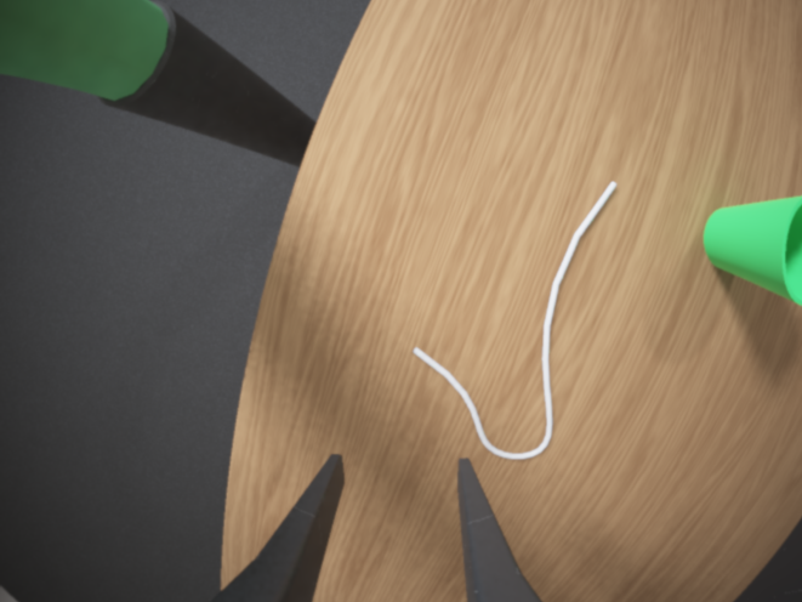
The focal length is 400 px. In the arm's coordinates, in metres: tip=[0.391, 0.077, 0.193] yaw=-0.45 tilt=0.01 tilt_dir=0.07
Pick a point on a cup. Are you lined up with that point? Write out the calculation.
Cup: at (762, 245)
Where the gripper would land: (412, 348)
Error right in the image ≈ 0.210 m
Error up in the image ≈ 0.083 m
Image right, in the arm's axes = (cos(yaw), sin(yaw)) = (cos(-0.45), sin(-0.45)) = (0.900, -0.435)
Image up, in the arm's axes = (-sin(yaw), cos(yaw)) = (0.435, 0.900)
Move = error right × image right + error up × image up = 0.210 × (0.900, -0.435) + 0.083 × (0.435, 0.900) = (0.225, -0.017) m
Target = tip + move = (0.391, 0.077) + (0.225, -0.017) = (0.616, 0.060) m
Length of the move = √(0.225² + (-0.017)²) = 0.226 m
Lined up (within 0.02 m)? 0.226 ≥ 0.02, so no
